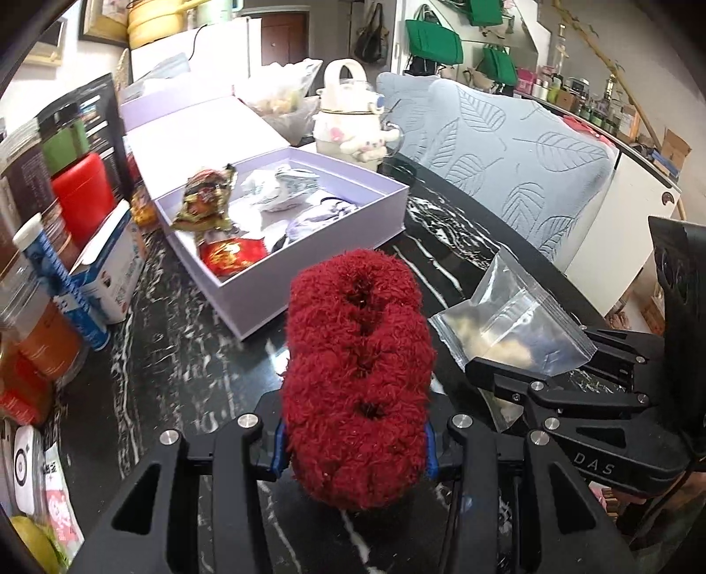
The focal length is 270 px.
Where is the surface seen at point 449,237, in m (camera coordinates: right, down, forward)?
(0.121, -0.076, 0.314)

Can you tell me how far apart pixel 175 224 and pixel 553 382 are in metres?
0.305

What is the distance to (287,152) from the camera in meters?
0.371

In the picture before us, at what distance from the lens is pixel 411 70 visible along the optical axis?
1.407 m

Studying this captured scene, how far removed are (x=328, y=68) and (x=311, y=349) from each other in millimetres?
356

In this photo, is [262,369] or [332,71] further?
[332,71]

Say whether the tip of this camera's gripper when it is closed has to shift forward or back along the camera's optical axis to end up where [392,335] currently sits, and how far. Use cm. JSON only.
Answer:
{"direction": "back", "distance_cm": 3.8}

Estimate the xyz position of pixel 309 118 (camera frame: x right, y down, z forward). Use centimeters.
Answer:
(-9.6, -41.3, 52.0)

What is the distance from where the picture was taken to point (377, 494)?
0.063 metres

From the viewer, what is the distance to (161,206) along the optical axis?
268 millimetres

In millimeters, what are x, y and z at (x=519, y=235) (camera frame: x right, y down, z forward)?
(249, -94, 339)

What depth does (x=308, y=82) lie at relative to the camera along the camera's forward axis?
1.452 ft

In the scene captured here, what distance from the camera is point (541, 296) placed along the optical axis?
132mm

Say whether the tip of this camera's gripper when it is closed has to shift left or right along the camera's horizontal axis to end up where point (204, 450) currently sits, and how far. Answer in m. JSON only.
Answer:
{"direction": "left", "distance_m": 0.046}

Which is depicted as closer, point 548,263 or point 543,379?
point 543,379

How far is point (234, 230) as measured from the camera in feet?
0.851

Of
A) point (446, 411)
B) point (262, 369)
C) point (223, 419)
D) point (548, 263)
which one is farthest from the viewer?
point (548, 263)

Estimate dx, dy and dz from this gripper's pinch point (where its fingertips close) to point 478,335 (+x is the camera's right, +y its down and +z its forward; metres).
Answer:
(0.077, -0.012, 0.020)

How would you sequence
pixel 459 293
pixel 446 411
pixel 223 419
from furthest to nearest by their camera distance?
1. pixel 459 293
2. pixel 223 419
3. pixel 446 411

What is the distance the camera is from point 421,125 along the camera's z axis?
54.1 cm

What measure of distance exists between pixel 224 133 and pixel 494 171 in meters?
0.492

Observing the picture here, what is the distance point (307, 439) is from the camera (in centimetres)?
7.0

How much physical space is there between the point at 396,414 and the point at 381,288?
0.050m

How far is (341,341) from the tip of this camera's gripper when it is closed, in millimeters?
46

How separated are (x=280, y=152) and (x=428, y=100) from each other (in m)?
0.397

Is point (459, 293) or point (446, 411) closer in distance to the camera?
point (446, 411)
